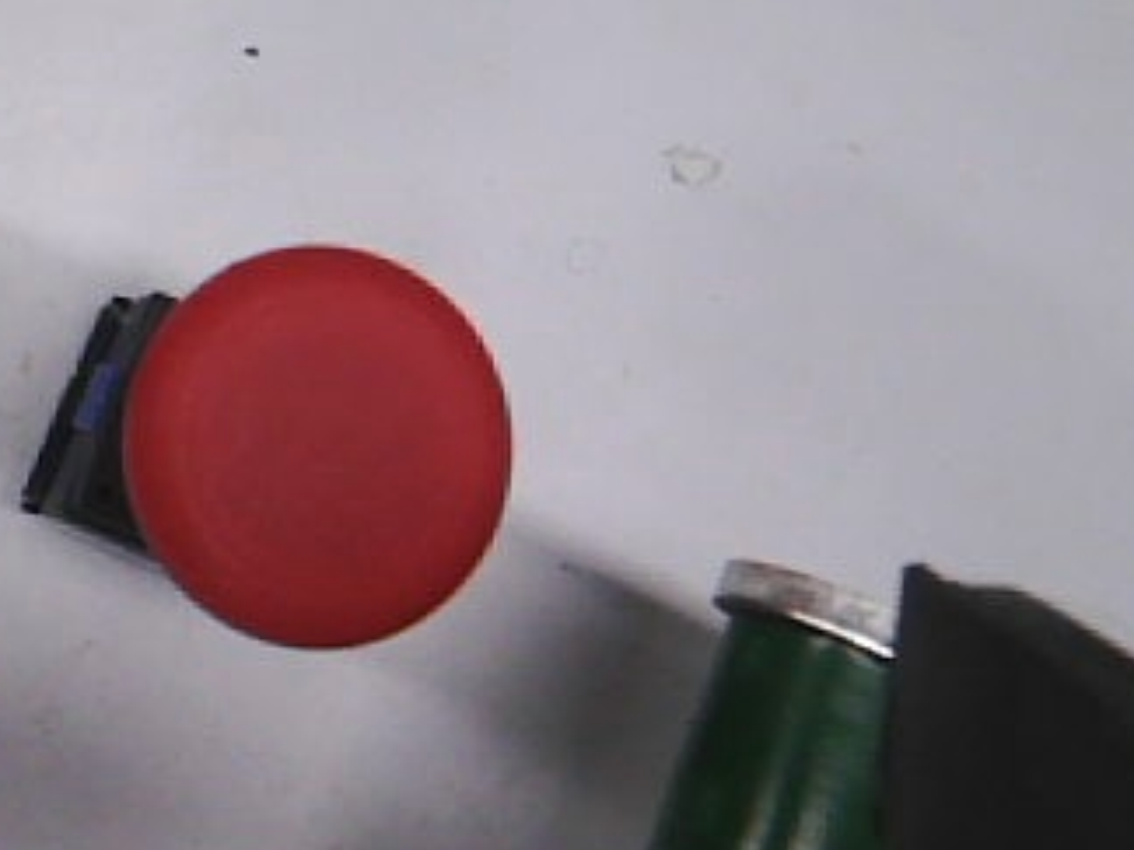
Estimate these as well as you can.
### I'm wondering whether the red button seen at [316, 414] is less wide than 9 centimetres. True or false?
True.

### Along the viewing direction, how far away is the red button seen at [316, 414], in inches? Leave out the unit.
6.5

